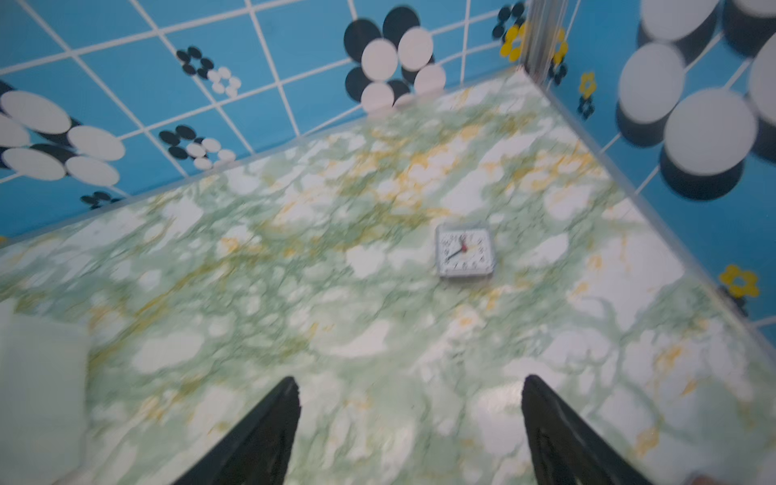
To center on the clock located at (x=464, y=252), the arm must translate right.
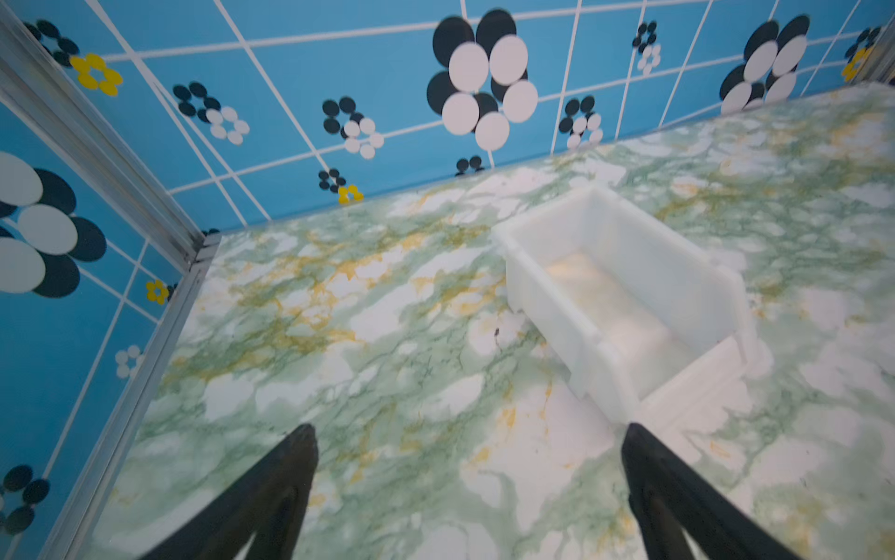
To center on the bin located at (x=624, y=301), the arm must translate right.
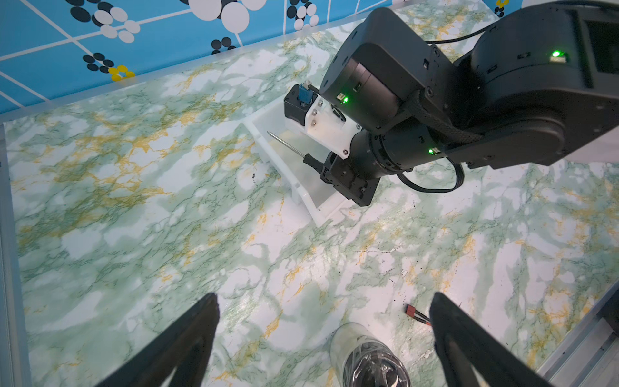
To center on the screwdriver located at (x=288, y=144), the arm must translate left.
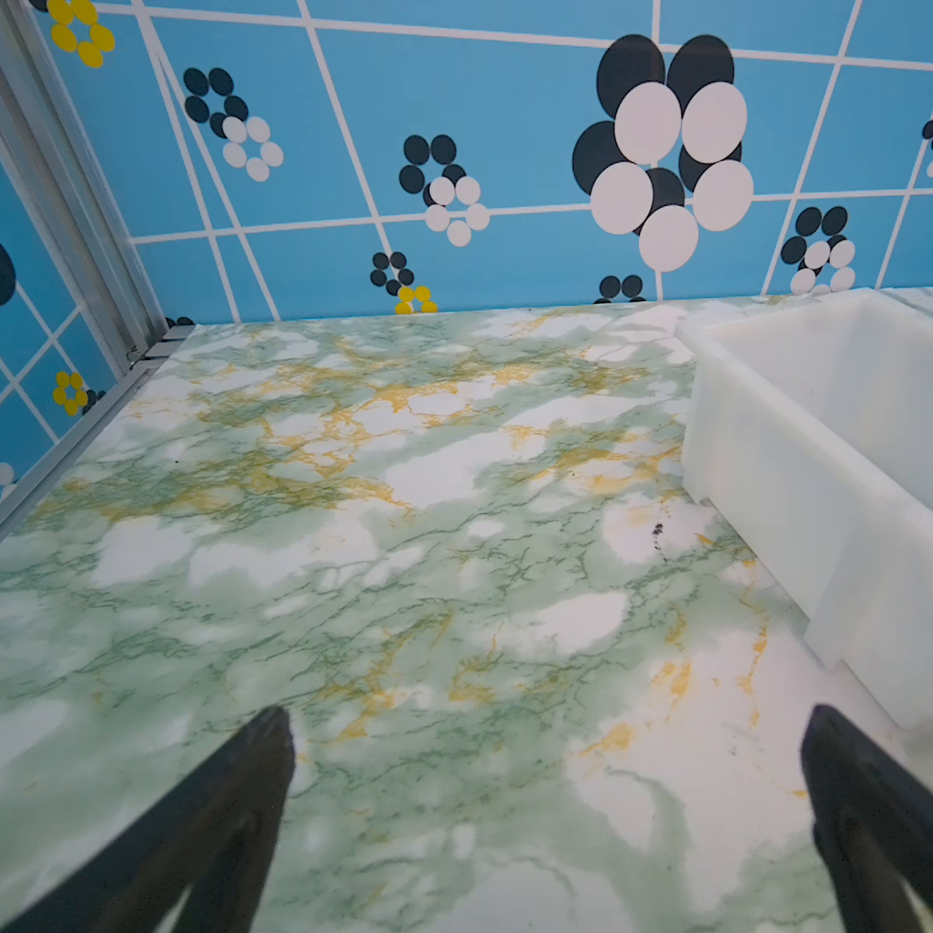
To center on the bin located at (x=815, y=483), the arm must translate right.
